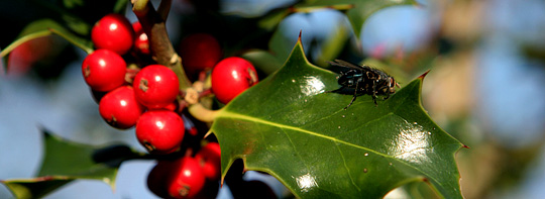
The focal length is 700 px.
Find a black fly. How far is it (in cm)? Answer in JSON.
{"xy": [363, 81], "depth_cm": 10.7}
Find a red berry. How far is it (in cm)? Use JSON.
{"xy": [159, 131], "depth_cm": 10.5}
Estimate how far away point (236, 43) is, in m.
0.126
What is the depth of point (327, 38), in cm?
15.9
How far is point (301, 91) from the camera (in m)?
0.106
